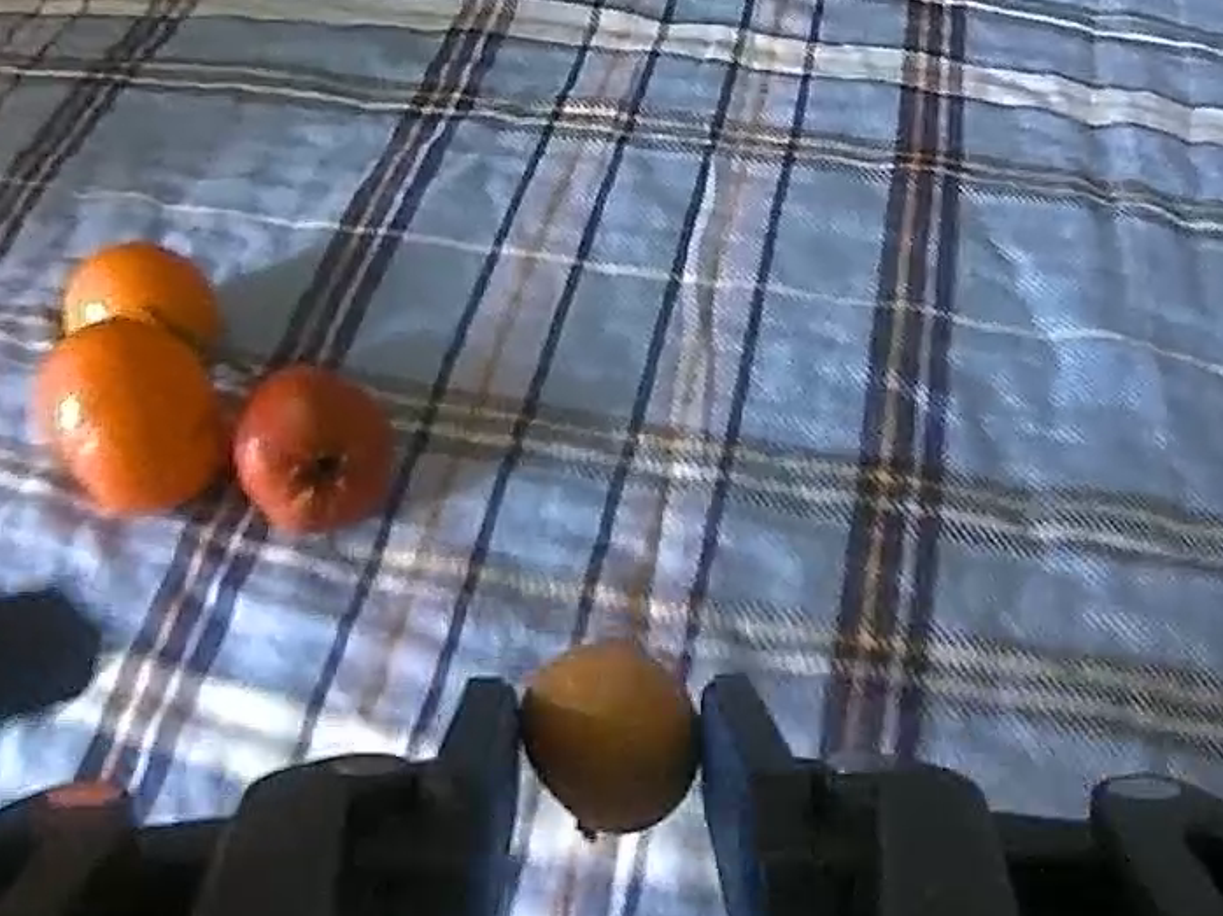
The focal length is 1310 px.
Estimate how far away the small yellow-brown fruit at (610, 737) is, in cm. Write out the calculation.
True size ~ 1.7 cm
Opposite edges: (544, 782), (683, 689)
Apparent size = sqrt((683 - 544)**2 + (782 - 689)**2) = 167 px
Depth = focal length * true size / apparent size = 1310 * 1.7 / 167 = 13.3 cm
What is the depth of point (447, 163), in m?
0.32
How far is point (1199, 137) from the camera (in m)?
0.31
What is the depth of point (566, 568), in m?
0.24
